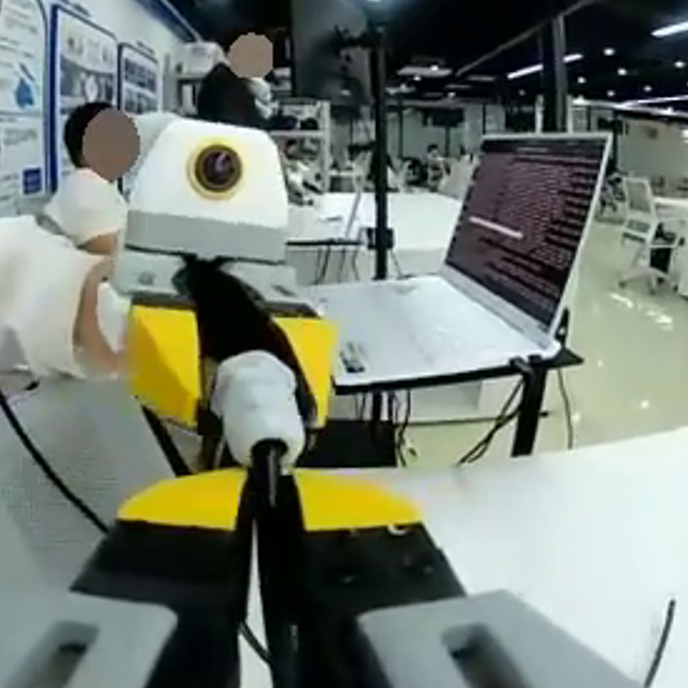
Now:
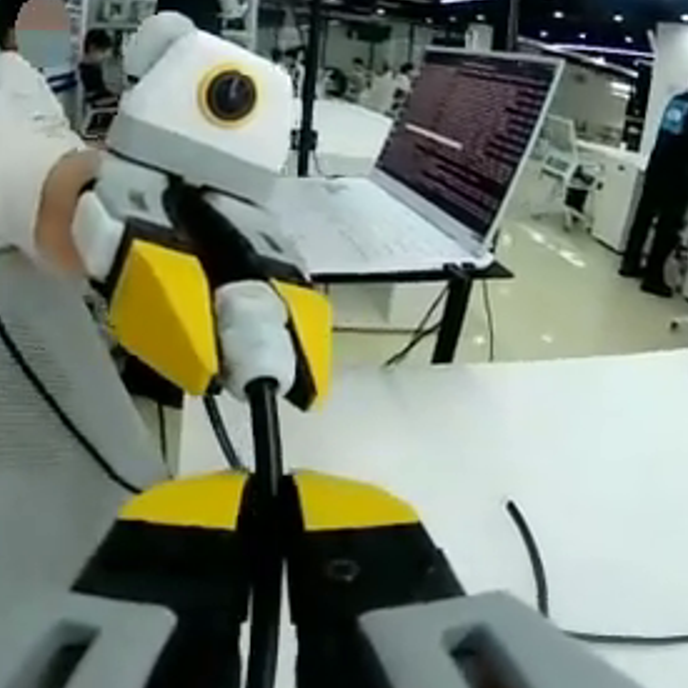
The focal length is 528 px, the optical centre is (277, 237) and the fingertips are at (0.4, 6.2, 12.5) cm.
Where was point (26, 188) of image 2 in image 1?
[64, 296]
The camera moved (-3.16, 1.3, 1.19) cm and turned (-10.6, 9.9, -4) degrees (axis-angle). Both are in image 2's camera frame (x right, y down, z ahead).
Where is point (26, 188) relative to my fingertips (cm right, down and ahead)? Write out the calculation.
Same point in image 1: (64, 296)
Lens distortion: too large to triangulate
Depth ≈ 26.7 cm
Right of the camera ≈ -13.9 cm
Down from the camera ≈ -2.7 cm
Offset = (right, down, depth) - fingertips = (-13.9, -2.7, 26.7) - (0.4, 6.2, 12.5) = (-14.3, -8.9, 14.2) cm
Between the fingers? no
